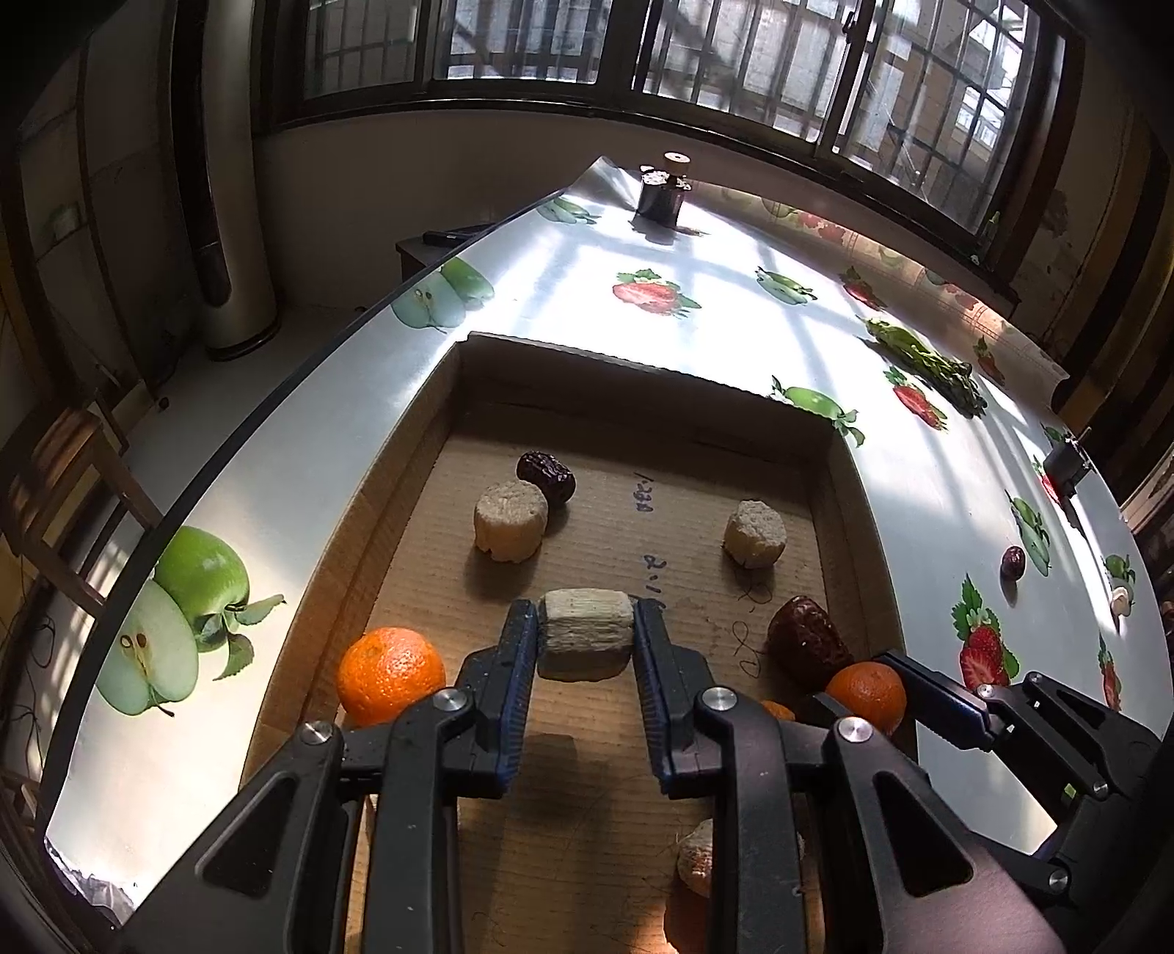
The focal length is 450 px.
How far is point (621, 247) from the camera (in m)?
0.411
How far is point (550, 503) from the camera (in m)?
0.187
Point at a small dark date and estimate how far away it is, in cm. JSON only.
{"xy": [547, 475], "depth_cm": 18.3}
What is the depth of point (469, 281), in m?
0.290
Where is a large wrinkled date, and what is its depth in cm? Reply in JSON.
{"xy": [809, 643], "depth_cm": 14.5}
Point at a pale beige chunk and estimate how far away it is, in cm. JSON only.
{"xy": [585, 632], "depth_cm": 10.9}
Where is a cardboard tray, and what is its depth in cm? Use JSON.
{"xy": [646, 382], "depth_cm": 21.1}
